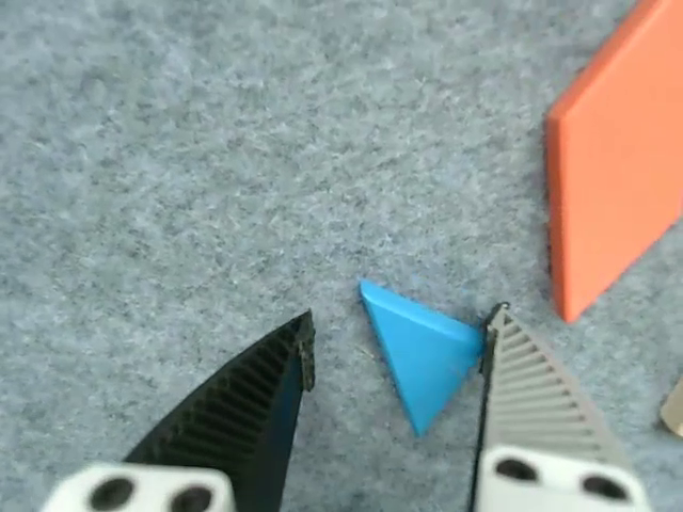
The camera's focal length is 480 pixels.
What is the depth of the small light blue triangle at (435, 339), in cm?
11.7
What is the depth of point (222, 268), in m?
0.121
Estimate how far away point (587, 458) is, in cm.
7.7
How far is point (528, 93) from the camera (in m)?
0.104
